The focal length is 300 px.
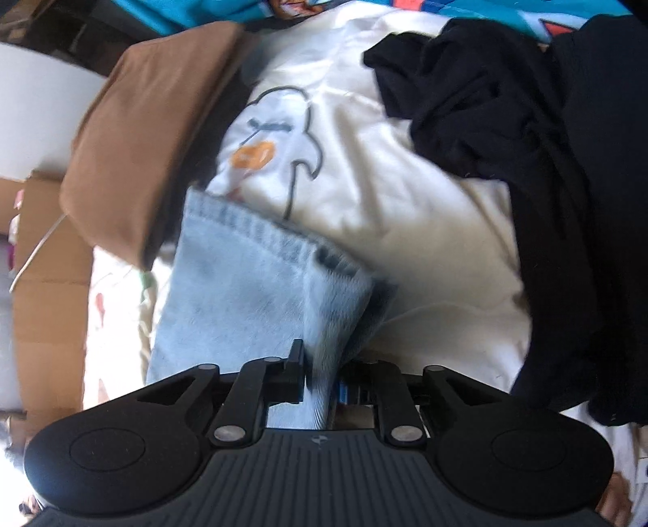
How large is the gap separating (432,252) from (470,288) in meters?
0.03

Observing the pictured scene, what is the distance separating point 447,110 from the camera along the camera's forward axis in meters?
0.13

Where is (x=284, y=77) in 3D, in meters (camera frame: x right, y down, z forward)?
(-0.033, -0.188, 0.237)

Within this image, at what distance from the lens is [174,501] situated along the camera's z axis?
0.04 m

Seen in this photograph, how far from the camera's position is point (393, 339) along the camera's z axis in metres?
0.17

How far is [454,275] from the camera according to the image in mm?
152

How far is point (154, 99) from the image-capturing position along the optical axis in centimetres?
23.3

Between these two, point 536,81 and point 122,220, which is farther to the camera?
point 122,220

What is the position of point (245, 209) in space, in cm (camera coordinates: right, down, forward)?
(-5.3, -5.0, 20.8)

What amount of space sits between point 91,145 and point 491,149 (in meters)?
0.41

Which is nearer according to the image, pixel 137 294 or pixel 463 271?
pixel 463 271

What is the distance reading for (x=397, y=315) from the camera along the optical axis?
167 mm

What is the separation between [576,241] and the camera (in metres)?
0.10

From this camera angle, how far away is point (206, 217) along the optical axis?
0.736 ft

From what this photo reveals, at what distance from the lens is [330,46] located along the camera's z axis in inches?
8.42

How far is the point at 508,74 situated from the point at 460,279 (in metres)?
0.11

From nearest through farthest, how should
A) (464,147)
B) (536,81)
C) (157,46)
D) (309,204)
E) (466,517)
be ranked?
(466,517) → (536,81) → (464,147) → (309,204) → (157,46)

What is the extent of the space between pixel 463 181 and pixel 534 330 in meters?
0.09

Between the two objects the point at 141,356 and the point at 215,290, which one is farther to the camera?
the point at 141,356

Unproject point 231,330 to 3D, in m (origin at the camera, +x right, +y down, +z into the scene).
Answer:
(-0.066, 0.037, 0.216)

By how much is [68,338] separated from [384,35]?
0.87 metres

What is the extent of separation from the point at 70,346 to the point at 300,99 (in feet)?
2.64

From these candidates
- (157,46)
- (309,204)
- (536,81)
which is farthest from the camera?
(157,46)
